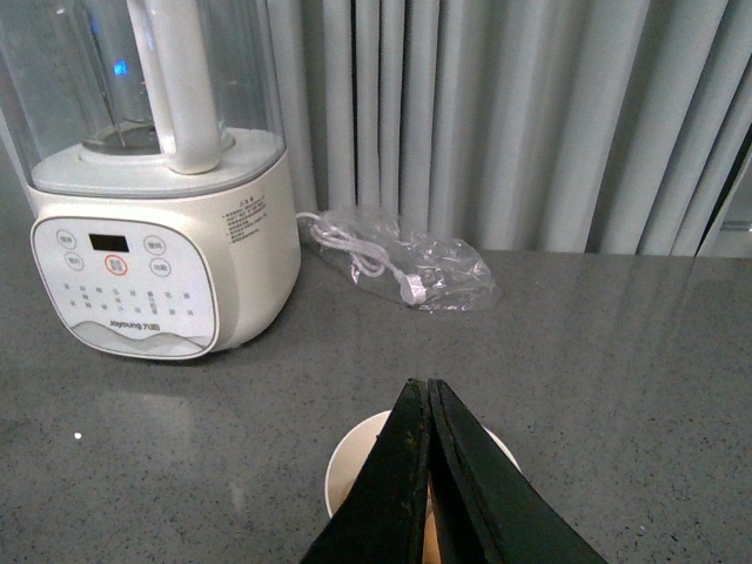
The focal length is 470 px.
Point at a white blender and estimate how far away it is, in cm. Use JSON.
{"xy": [207, 222], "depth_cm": 35.3}
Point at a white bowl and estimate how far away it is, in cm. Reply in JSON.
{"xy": [350, 452], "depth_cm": 30.2}
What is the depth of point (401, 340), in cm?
46.9
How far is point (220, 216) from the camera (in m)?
0.36
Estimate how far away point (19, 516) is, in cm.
30.7
